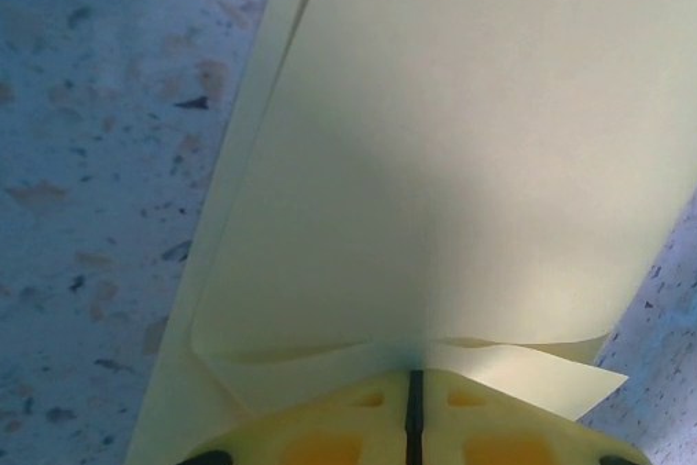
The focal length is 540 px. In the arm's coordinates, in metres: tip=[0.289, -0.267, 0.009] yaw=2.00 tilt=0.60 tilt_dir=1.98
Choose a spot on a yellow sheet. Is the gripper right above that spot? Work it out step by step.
Yellow sheet: at (527, 51)
Spot straight below the gripper: (410, 391)
Offset right in the image ≈ 0.020 m
Offset up in the image ≈ 0.057 m
Image right, in the arm's axes = (cos(yaw), sin(yaw)) = (cos(2.00), sin(2.00)) = (-0.416, 0.909)
Image up, in the arm's axes = (-sin(yaw), cos(yaw)) = (-0.909, -0.416)
Move = offset right × image right + offset up × image up = 0.020 × (-0.416, 0.909) + 0.057 × (-0.909, -0.416) = (-0.060, -0.006) m
New position = tip + move = (0.289, -0.267) + (-0.060, -0.006) = (0.229, -0.273) m
Distance to move = √((-0.060)² + (-0.006)²) = 0.060 m
Lined up (within 0.02 m)? 0.060 ≥ 0.02, so no
